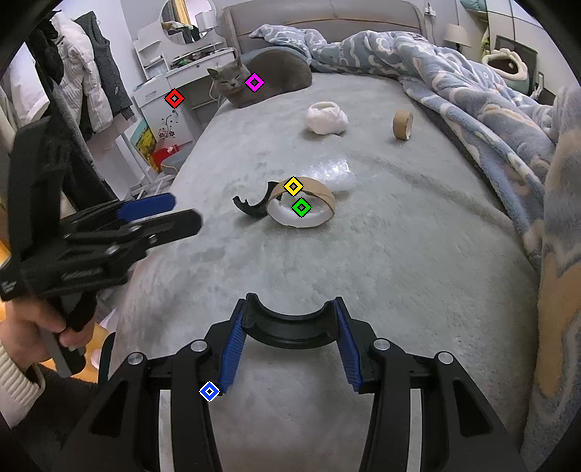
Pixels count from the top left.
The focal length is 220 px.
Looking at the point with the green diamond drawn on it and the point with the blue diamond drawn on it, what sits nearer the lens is the point with the blue diamond drawn on it.
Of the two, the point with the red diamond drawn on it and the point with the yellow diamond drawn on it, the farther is the point with the red diamond drawn on it.
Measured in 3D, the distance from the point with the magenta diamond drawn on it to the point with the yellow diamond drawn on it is 0.547 m.
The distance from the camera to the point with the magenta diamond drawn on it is 0.510 m.
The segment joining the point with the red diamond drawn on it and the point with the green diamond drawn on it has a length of 1.585 m.
